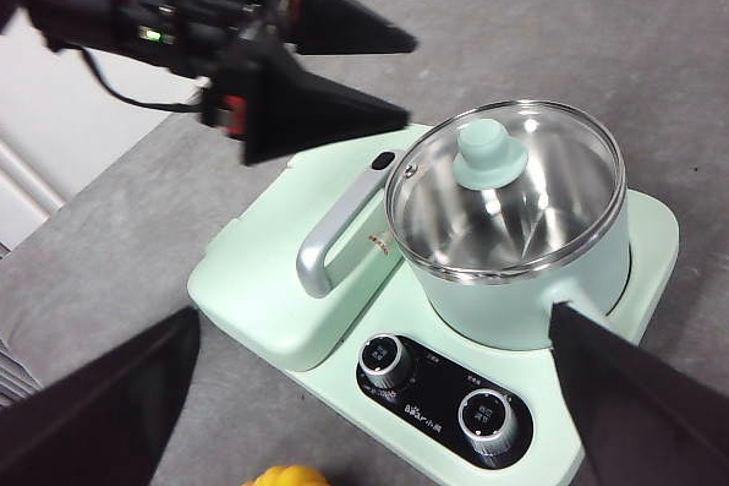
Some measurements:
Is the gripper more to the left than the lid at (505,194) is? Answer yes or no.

Yes.

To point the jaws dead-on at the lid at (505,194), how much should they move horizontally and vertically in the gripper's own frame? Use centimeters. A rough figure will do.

Shift 8 cm right and 6 cm down.

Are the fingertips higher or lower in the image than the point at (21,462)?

The fingertips are higher in the image.

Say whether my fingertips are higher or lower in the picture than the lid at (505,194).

The fingertips are lower in the picture.

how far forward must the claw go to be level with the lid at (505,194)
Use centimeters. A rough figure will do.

Still 22 cm.

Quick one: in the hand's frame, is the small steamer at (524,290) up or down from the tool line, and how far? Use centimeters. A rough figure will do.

It's 10 cm down.

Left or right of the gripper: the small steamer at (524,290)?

Right for the small steamer at (524,290).

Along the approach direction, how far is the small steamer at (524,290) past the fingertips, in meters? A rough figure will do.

The small steamer at (524,290) is 0.18 m ahead.

